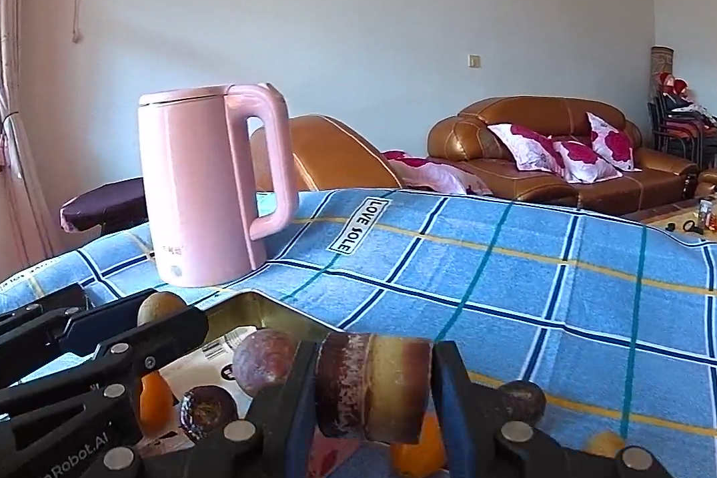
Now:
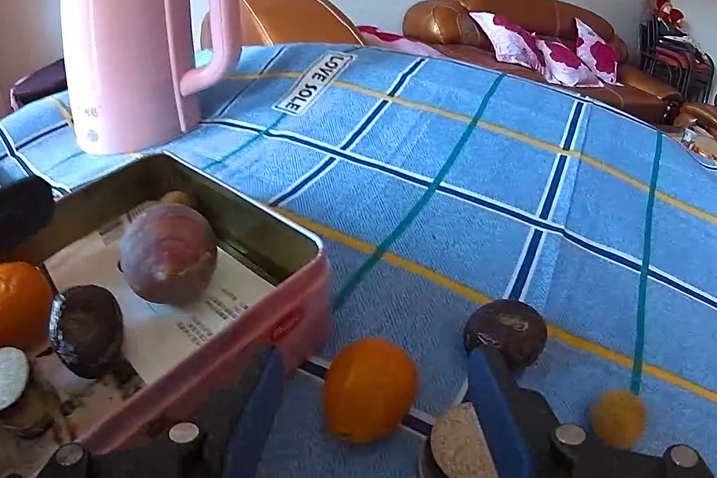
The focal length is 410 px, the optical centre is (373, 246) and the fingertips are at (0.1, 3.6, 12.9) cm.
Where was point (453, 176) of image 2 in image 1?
[476, 295]
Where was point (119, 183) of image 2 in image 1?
[216, 313]
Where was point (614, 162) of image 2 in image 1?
[605, 263]
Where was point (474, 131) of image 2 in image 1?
[490, 256]
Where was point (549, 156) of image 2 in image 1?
[551, 268]
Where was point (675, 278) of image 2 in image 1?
[661, 346]
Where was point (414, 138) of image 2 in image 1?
[444, 268]
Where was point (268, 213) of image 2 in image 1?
[338, 332]
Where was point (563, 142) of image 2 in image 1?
[562, 254]
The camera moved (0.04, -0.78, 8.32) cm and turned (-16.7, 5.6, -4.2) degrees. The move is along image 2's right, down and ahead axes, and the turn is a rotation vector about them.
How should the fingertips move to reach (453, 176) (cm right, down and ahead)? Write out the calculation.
In image 1: (476, 295)
Lens distortion: small
With the camera's turn undone = (476, 295) rotated by (16.7, -5.6, 4.2) degrees = (435, 181)
Shift in x = 435 - 453 = -18 px
Pixels from centre = 435 - 373 = 62 px
Depth = (focal length × move right - pixels from centre × move ahead) / shift = (410 × 0.04 - 62 × 8.32) / (-18) = (16.4 - 515.84) / (-18) = -499.44 / (-18) = 27.7 cm
Right of the camera ≈ 5.6 cm
Down from the camera ≈ -4.9 cm
From the fingertips = (right, down, depth) - fingertips = (5.6, -4.9, 27.7) - (0.1, 3.6, 12.9) = (5.5, -8.5, 14.8) cm
Between the fingers? no
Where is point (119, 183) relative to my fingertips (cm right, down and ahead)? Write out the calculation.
In image 1: (216, 313)
Lens distortion: too large to triangulate
Depth by eye ≈ 20.9 cm
Right of the camera ≈ -15.2 cm
Down from the camera ≈ -3.8 cm
From the fingertips = (right, down, depth) - fingertips = (-15.2, -3.8, 20.9) - (0.1, 3.6, 12.9) = (-15.3, -7.4, 8.0) cm
Between the fingers? no
